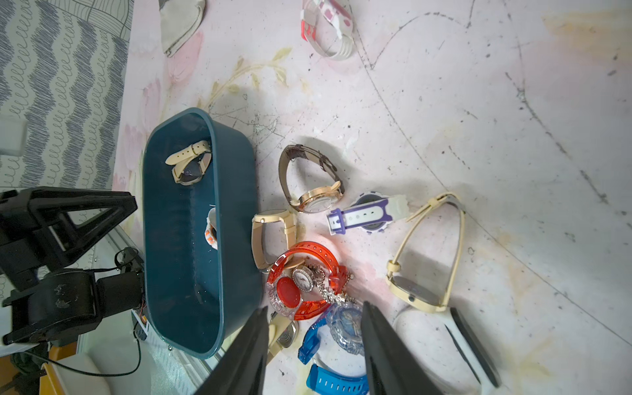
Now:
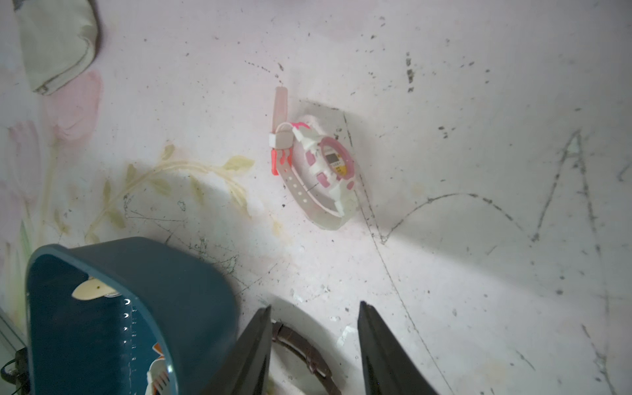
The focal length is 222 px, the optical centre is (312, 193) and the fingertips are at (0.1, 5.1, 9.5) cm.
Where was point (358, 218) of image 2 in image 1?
[356, 58]
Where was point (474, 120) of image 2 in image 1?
out of view
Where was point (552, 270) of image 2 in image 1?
[481, 43]
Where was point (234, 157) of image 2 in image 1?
[280, 50]
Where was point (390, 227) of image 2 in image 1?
[376, 56]
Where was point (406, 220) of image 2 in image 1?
[386, 47]
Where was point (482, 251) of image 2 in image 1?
[435, 48]
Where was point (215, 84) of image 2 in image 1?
[271, 9]
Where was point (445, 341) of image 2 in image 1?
[416, 123]
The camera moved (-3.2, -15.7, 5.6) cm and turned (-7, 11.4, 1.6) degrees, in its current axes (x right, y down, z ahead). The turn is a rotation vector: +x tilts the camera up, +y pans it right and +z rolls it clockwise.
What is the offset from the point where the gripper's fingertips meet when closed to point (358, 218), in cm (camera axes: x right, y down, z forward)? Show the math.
Match in image 1: (356, 58)
Lens distortion: small, but non-square pixels can throw off triangulation
Depth by eye: about 13.9 cm
Right of the camera: about 2.9 cm
Down from the camera: about 1.4 cm
From the fingertips = (right, down, depth) - fingertips = (2.9, 1.4, 13.9) - (0.1, 5.1, 9.5) = (2.8, -3.7, 4.4) cm
Is that point where the fingertips would close? no
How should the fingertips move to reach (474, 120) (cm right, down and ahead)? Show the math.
Match in image 1: out of view, so can't triangulate
Depth by eye: about 11.2 cm
Right of the camera: about 8.2 cm
Down from the camera: about -3.4 cm
From the fingertips = (right, down, depth) - fingertips = (8.2, -3.4, 11.2) - (0.1, 5.1, 9.5) = (8.1, -8.5, 1.7) cm
Is that point where the fingertips would close? no
